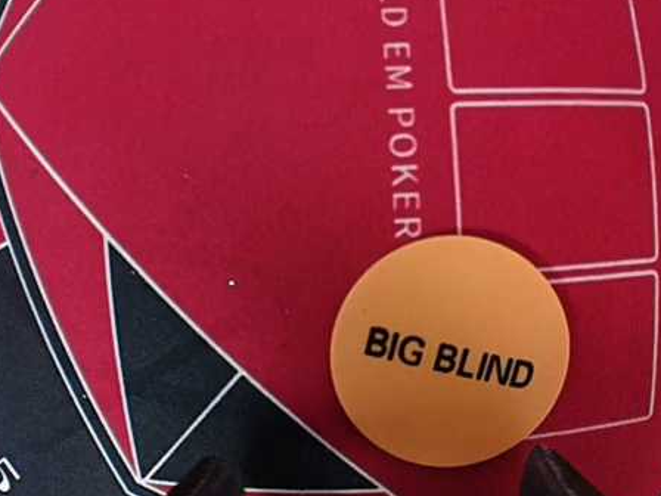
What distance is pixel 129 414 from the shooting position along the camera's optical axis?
0.356ft

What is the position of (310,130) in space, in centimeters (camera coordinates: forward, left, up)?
(10.0, 0.4, 2.4)

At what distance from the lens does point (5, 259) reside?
0.361 feet

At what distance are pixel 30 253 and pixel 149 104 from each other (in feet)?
0.156

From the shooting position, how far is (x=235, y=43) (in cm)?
10.1

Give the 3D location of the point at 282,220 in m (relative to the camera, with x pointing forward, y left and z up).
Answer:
(0.102, 0.010, 0.005)

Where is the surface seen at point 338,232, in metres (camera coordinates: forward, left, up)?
(0.101, -0.002, 0.003)

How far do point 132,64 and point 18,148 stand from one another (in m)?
0.037

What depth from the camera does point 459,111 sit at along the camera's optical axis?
96 mm

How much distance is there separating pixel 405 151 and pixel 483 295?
0.107 ft

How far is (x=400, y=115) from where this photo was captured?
3.85 inches

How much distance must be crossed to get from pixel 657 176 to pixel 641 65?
0.025m

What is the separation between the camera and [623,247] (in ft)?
0.310

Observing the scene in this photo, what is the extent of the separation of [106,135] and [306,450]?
83mm

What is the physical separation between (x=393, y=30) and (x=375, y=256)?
1.84 inches

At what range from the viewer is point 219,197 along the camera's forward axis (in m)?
0.103

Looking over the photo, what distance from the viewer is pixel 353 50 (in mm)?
98

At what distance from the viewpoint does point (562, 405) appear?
0.321 feet
